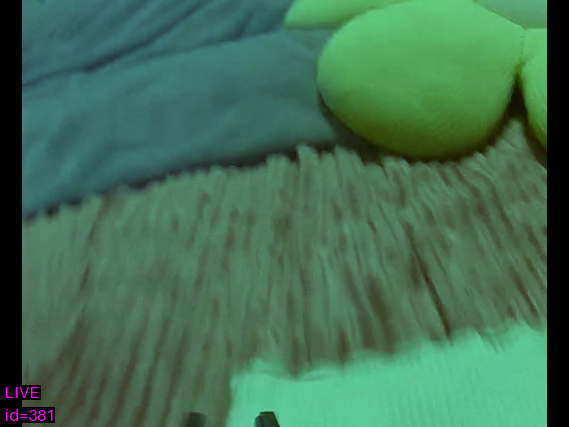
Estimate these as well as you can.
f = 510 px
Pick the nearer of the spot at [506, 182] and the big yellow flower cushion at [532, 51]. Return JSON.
{"result": "spot at [506, 182]"}
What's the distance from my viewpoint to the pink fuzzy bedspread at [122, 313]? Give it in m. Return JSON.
{"result_m": 0.277}
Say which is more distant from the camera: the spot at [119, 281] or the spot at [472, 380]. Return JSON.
{"result": "spot at [119, 281]"}
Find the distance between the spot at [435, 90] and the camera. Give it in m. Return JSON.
{"result_m": 0.364}
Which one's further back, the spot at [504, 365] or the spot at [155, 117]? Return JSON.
{"result": "spot at [155, 117]"}
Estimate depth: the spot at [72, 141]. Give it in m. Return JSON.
{"result_m": 0.431}
